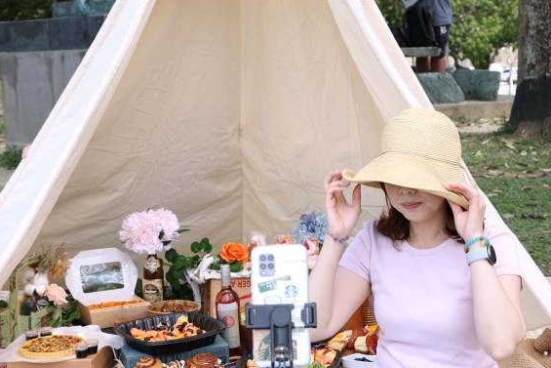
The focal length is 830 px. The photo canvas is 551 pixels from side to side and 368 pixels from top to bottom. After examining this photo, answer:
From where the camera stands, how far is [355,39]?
3.57m

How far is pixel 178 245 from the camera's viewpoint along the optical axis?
16.4 feet

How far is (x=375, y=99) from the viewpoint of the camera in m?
3.59

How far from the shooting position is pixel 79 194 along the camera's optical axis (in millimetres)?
4477

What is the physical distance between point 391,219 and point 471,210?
1.20 ft

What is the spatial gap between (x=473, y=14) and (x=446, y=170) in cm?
3147

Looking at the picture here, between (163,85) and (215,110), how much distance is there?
1.45 feet

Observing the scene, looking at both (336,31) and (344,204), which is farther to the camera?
(336,31)

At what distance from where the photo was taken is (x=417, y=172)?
2302 millimetres

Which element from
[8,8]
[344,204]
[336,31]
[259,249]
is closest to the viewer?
[259,249]

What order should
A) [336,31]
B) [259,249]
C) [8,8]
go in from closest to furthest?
[259,249] → [336,31] → [8,8]

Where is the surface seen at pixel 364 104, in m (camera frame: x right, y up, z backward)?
(0.45, 0.40, -4.16)

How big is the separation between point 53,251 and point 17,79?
15.3 feet

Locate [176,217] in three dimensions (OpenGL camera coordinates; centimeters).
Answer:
(-53, -18, -445)

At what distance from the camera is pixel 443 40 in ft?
36.5

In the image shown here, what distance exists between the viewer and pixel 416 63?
11779 mm

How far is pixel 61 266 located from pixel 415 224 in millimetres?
2233

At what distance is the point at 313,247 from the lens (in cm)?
407

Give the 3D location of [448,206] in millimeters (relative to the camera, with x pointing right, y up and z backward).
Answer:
(514, -67, -2449)

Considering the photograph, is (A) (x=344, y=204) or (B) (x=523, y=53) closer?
(A) (x=344, y=204)

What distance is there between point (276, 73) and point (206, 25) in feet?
1.54

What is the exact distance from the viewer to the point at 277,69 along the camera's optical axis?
4615 mm

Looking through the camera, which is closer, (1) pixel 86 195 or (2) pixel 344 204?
(2) pixel 344 204
